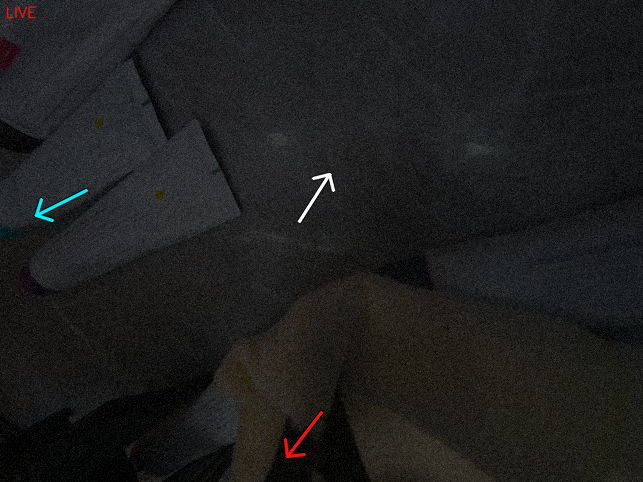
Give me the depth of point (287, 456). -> 0.063 m
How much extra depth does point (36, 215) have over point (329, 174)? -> 0.054 m
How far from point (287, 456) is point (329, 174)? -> 0.095 m
